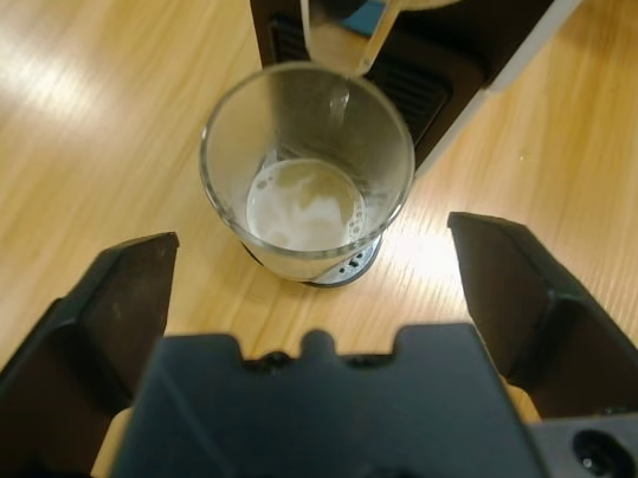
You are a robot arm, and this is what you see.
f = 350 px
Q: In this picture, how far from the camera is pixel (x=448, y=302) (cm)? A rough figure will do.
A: 22 centimeters
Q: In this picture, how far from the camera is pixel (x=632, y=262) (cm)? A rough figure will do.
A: 23 centimeters
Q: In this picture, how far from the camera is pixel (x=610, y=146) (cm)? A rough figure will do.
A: 26 centimeters
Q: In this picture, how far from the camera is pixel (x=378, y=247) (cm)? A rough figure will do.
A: 21 centimeters
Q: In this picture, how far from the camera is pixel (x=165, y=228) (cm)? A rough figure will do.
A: 22 centimeters
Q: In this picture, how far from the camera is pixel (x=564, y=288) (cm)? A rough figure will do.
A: 7 centimeters
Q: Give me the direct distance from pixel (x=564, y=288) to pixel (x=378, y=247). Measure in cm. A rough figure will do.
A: 13 centimeters
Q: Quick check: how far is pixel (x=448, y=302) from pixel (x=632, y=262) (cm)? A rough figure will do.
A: 13 centimeters
